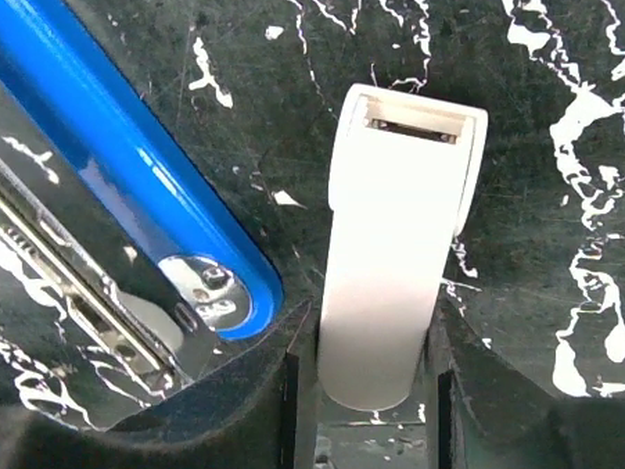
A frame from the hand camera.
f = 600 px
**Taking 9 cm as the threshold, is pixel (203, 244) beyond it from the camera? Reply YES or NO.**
YES.

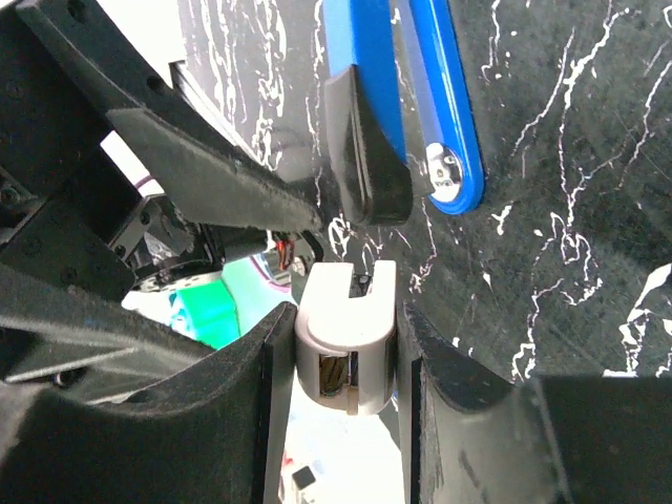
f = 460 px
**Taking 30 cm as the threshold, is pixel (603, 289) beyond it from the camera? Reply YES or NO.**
NO.

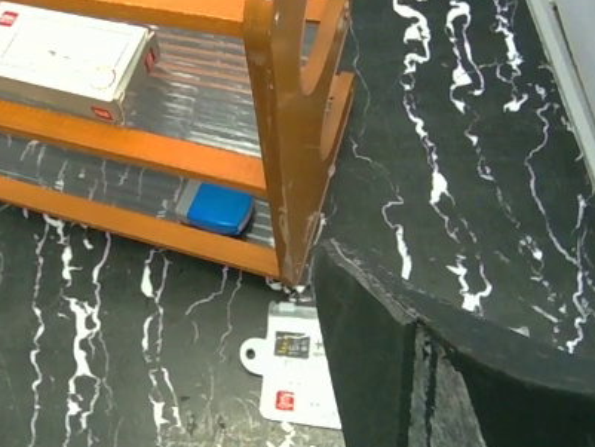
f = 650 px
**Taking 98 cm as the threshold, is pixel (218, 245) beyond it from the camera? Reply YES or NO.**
NO.

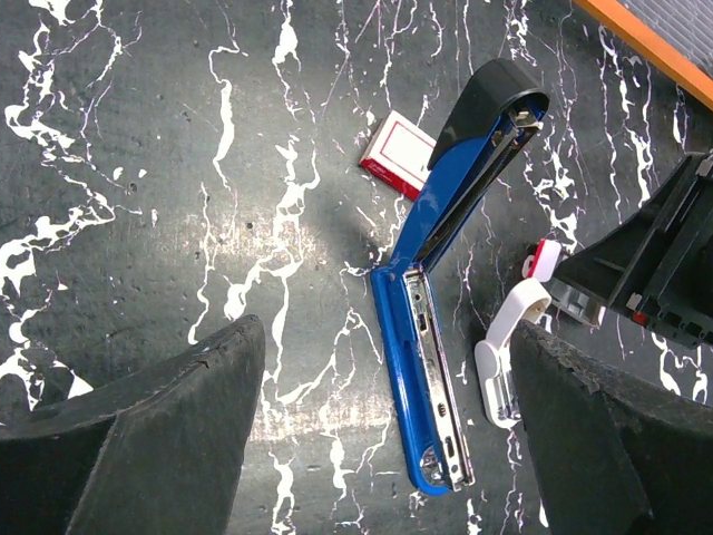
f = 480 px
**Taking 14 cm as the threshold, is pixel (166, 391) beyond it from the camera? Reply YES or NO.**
NO.

